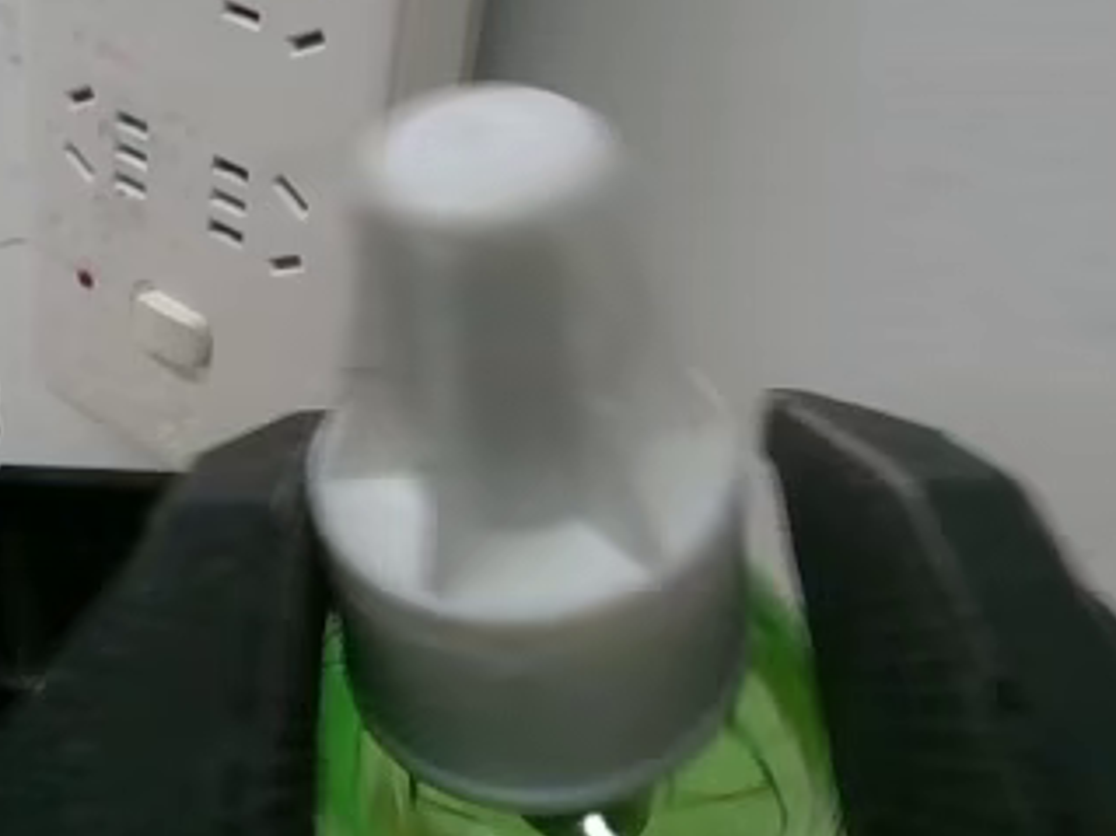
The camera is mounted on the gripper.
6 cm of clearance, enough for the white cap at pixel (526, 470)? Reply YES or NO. YES
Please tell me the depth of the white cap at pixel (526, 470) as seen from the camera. 7.8 cm
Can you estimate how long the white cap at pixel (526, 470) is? 4.5 cm
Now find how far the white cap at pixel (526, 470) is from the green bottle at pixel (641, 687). 1.5 cm
